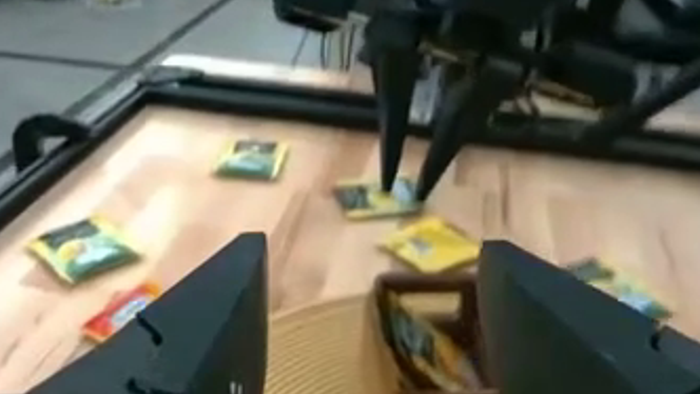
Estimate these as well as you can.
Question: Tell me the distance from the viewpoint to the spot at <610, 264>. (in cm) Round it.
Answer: 57

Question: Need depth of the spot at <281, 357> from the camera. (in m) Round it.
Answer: 0.46

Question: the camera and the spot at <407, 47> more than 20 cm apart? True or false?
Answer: True

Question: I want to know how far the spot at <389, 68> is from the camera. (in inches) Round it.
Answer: 14

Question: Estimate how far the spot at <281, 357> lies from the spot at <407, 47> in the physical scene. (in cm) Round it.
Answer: 23

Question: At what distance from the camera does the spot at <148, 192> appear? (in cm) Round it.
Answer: 62

